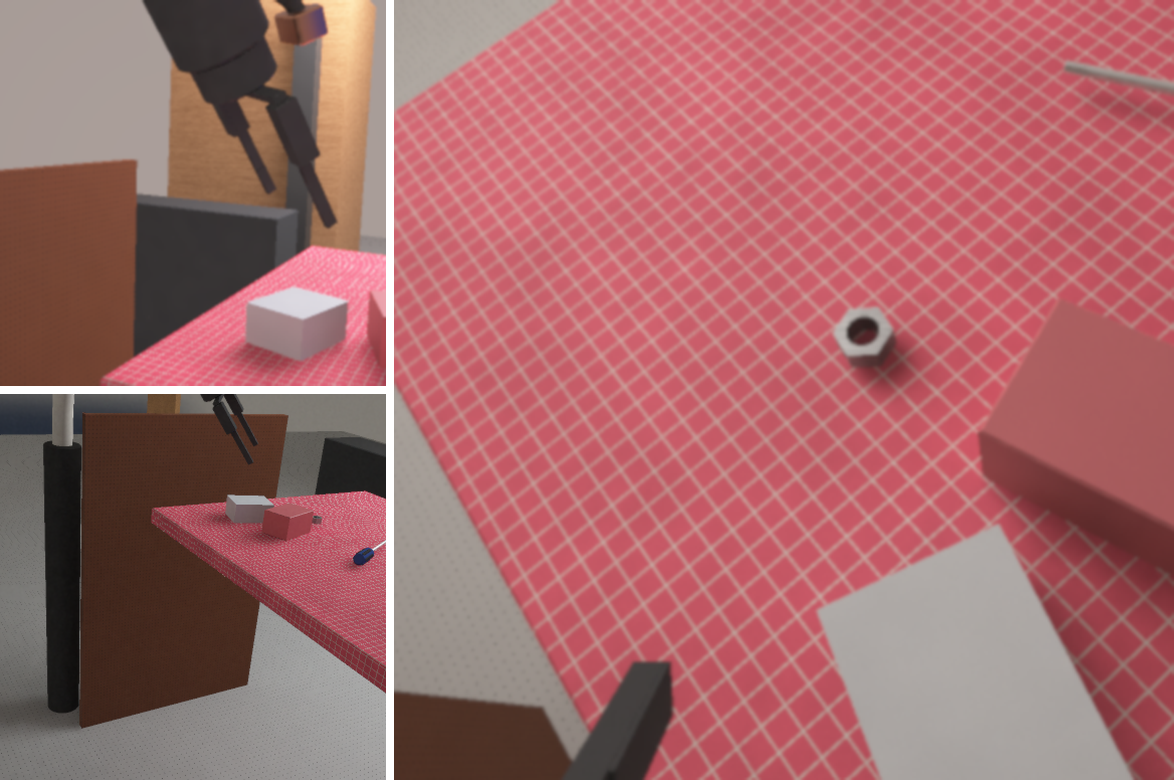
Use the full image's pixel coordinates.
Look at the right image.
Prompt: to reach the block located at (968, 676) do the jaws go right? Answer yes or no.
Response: Yes

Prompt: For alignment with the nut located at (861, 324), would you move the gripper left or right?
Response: Left, that's it.

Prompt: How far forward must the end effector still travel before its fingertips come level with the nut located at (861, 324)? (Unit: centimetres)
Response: 17 centimetres forward.

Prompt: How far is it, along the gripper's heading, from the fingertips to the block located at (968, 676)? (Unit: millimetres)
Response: 72 millimetres or so.

